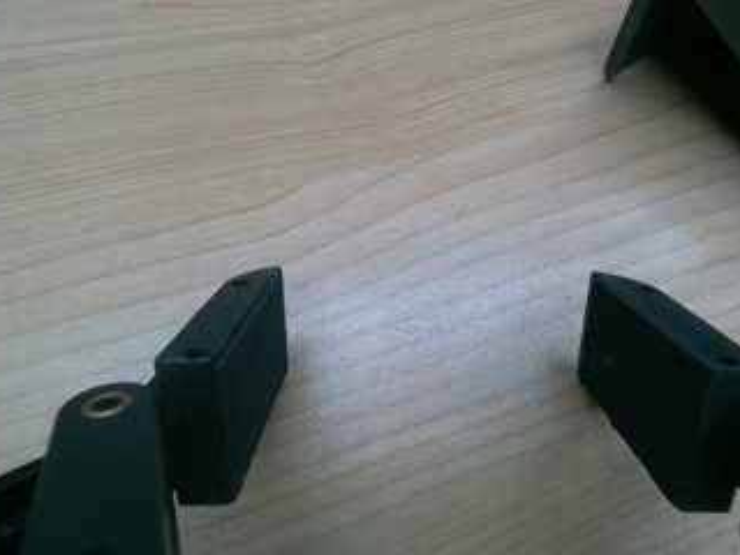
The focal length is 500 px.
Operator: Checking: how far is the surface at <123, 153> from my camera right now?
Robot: Around 14.0 centimeters.
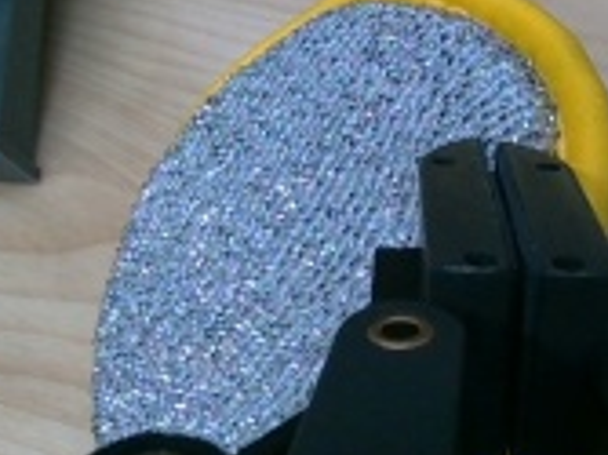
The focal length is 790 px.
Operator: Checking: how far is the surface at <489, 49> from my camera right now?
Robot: Around 13.6 centimeters.
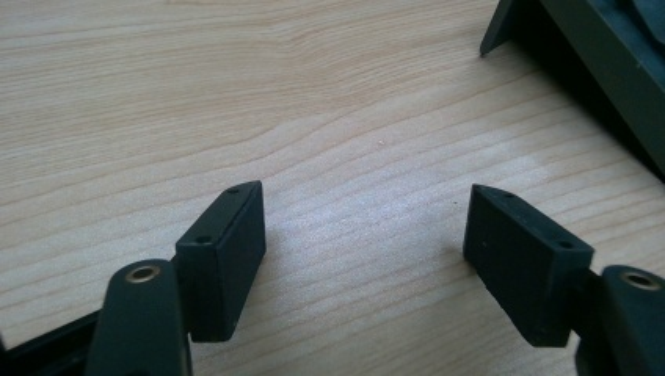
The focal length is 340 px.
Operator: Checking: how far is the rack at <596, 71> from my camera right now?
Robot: Around 12.1 centimeters.
